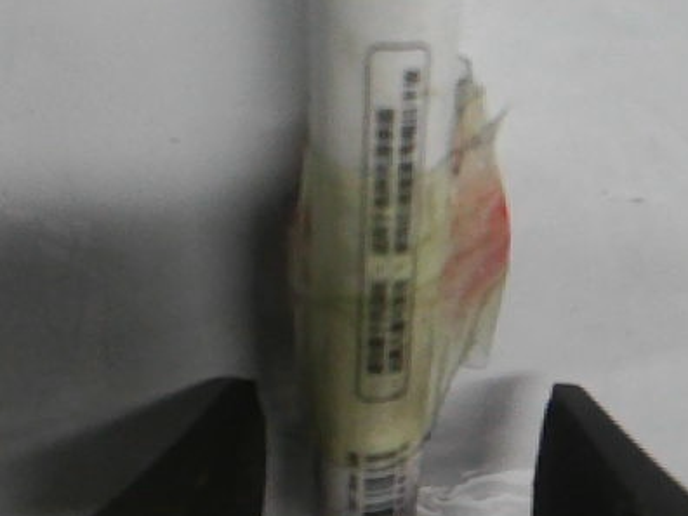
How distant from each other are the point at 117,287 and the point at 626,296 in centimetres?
7.7

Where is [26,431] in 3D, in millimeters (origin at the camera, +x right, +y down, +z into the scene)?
(-45, 25, 130)

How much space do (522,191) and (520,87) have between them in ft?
0.053

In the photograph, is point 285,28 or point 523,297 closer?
point 285,28

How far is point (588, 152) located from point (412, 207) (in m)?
0.042

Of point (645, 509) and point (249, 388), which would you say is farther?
point (249, 388)

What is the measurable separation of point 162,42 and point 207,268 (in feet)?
0.106

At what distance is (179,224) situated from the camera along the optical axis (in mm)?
118

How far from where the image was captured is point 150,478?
8.9cm

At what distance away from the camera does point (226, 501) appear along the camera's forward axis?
0.308 feet

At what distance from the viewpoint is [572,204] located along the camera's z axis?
0.125 meters

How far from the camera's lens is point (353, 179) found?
8.9 cm

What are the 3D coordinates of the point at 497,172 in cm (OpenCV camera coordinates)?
(2.1, -1.1, 11.4)

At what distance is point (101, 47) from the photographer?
105 mm

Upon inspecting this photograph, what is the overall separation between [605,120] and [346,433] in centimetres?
5.6

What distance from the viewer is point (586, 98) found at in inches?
4.57

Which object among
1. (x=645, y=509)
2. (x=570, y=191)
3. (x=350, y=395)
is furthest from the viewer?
(x=570, y=191)

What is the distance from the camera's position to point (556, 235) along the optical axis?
0.418ft

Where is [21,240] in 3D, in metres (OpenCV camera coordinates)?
(-0.042, -0.002, 0.116)

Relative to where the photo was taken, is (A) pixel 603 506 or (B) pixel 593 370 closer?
(A) pixel 603 506

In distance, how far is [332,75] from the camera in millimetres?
85

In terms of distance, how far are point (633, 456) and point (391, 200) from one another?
0.038 metres

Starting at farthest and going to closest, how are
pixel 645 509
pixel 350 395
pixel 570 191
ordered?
pixel 570 191
pixel 350 395
pixel 645 509
